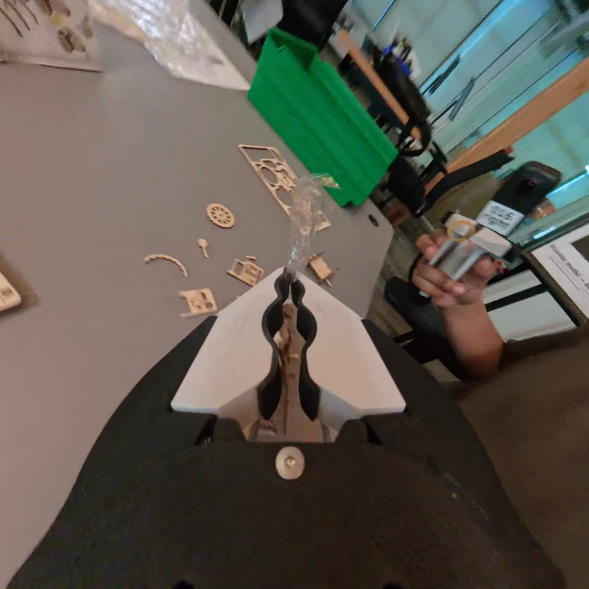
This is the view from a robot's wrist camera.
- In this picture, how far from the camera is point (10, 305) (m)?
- Maybe 0.139 m.
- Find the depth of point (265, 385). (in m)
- That's 0.071 m.
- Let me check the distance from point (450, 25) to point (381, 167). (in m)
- Approximately 6.826 m.
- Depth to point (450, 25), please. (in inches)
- The camera is 178.4 in from point (450, 25).
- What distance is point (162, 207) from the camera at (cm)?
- 24.1 cm or so.
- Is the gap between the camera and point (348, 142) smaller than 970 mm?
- Yep
